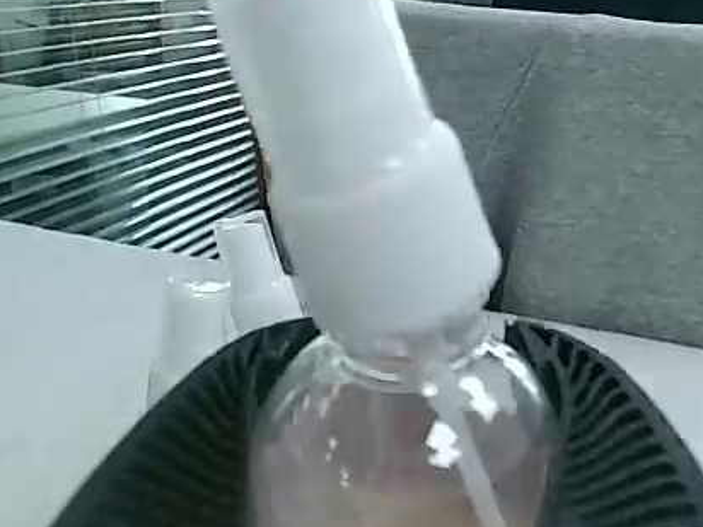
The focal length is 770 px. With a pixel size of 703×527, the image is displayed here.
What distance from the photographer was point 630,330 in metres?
0.494

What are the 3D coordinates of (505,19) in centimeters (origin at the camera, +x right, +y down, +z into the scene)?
(9.6, -15.3, 46.9)

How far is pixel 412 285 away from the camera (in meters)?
0.096

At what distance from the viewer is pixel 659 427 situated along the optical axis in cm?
9.4

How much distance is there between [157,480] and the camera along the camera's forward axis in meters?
0.093

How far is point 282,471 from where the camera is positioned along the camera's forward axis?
0.105 metres

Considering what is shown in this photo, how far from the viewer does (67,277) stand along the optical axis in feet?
1.758

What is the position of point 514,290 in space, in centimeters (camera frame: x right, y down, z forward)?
(11.3, 1.9, 52.9)

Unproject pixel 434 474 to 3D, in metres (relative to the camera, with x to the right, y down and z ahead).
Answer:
(0.011, 0.027, 0.101)

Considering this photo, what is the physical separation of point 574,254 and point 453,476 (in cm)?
41.6

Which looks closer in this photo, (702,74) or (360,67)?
(360,67)

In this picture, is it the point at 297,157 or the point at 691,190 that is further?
the point at 691,190

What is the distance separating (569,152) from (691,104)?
78mm

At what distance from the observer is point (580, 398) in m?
0.103

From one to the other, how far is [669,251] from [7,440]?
37.7 centimetres

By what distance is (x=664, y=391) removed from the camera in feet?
1.356

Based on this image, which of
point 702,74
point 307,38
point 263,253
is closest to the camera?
point 307,38

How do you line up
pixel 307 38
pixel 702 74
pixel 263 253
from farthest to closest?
pixel 702 74
pixel 263 253
pixel 307 38

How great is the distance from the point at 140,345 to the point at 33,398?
2.58 inches

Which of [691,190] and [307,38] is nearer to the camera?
[307,38]

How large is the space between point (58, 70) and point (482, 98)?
2.509 feet

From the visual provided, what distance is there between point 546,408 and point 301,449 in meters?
0.034

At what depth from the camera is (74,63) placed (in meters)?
1.087
